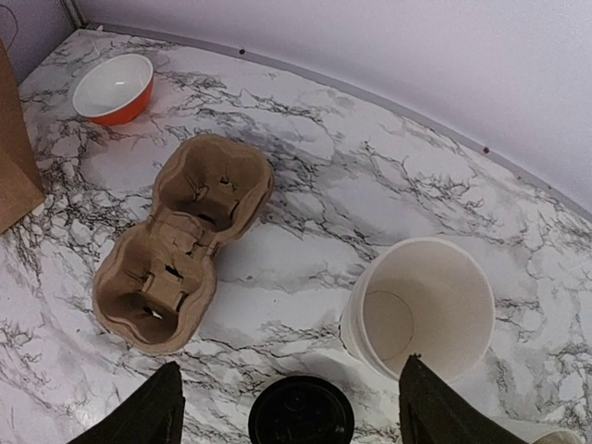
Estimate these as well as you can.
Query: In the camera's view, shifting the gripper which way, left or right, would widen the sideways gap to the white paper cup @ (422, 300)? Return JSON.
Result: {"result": "left"}
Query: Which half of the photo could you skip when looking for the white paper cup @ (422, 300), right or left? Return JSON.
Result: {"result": "left"}
